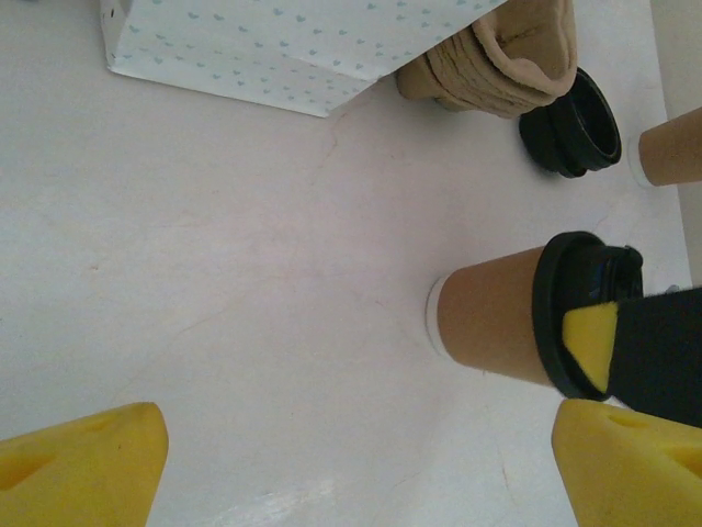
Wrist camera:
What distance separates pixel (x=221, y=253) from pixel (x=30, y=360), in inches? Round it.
3 inches.
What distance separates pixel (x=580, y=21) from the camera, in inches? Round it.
18 inches.
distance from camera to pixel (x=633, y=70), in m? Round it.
0.53 metres.
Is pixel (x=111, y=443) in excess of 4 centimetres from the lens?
Yes.
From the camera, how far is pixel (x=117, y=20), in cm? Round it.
16 centimetres.
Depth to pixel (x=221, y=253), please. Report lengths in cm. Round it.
21 centimetres.
